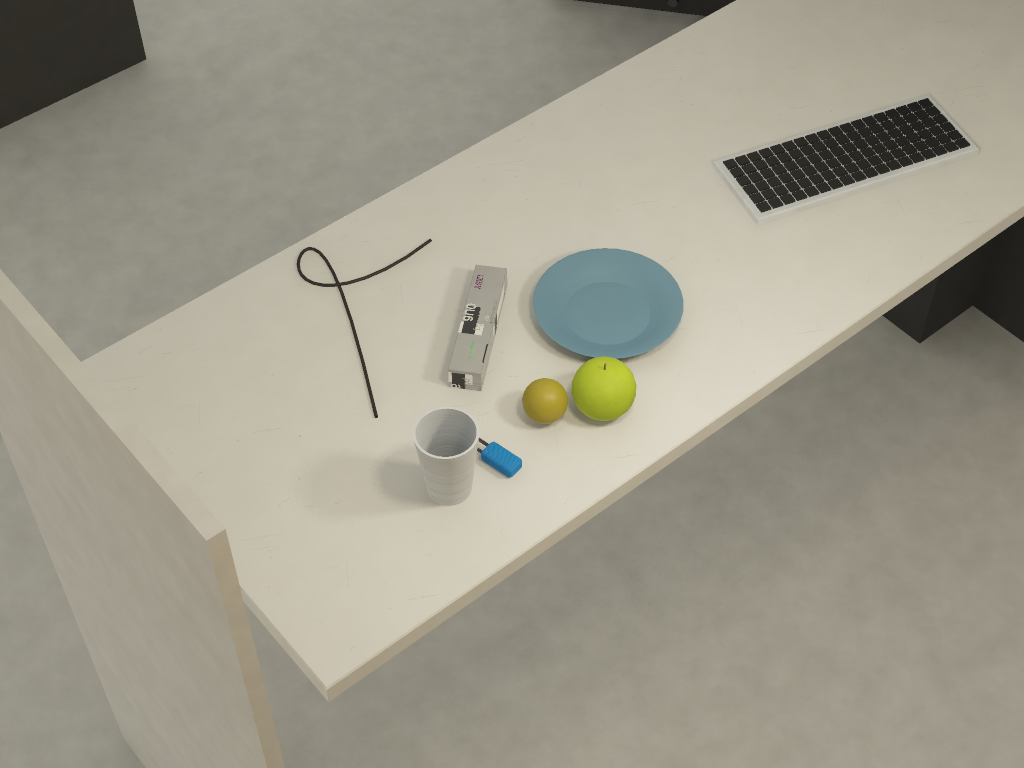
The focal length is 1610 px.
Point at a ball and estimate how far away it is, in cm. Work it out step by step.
Pixel: (545, 401)
Endpoints: (522, 401), (567, 401)
Size in pixels = 567 − 522 = 45 px
Actual size ≈ 5.5 cm
Depth = focal length × actual size / size in pixels = 1610 × 5.5 / 45 = 196.8 cm
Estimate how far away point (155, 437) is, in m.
1.99
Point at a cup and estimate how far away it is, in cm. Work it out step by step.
Pixel: (447, 441)
Endpoints: (446, 407), (446, 505)
Size in pixels = 505 − 407 = 98 px
Actual size ≈ 11.9 cm
Depth = focal length × actual size / size in pixels = 1610 × 11.9 / 98 = 195.5 cm
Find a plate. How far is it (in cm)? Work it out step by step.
Pixel: (608, 303)
Endpoints: (533, 299), (683, 306)
Size in pixels = √((683 − 533)² + (306 − 299)²) = 150 px
Actual size ≈ 19.5 cm
Depth = focal length × actual size / size in pixels = 1610 × 19.5 / 150 = 209.3 cm
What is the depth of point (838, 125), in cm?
233.4
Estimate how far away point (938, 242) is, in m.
2.20
